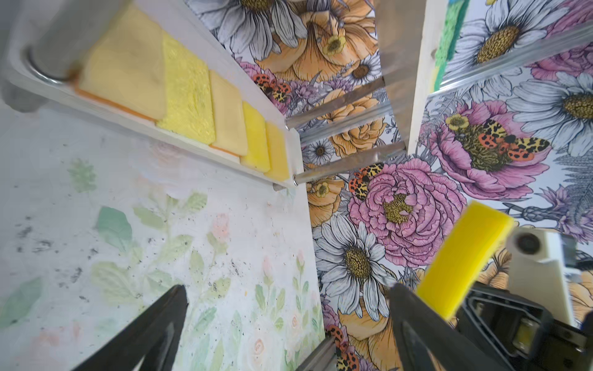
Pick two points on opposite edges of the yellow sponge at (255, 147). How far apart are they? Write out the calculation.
Actual size ≈ 11.5 cm
Endpoints: (255, 109), (255, 170)
Apparent size = 170 − 109 = 61 px
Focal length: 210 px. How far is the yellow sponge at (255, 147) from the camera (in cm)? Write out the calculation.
Distance from the camera = focal length × actual size ÷ apparent size = 210 × 11.5 ÷ 61 = 39.6 cm
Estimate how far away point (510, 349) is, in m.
0.19
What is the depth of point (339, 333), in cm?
71.1
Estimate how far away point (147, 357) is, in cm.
7.6
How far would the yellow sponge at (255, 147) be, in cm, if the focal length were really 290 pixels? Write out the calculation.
Distance from the camera = focal length × actual size ÷ apparent size = 290 × 11.5 ÷ 61 = 54.7 cm
